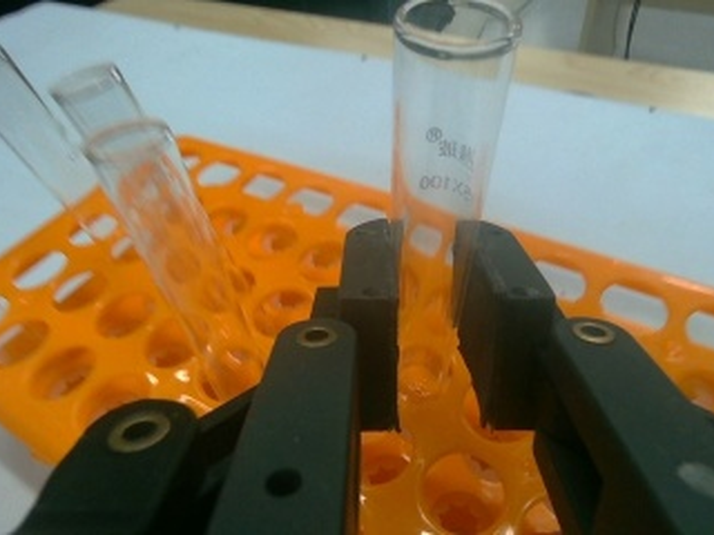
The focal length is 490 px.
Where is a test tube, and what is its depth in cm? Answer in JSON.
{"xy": [132, 150], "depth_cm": 8.5}
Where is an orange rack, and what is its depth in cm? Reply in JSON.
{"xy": [50, 355], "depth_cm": 14.0}
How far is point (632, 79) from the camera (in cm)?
35.0
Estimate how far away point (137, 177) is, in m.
0.09
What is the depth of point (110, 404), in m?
0.13
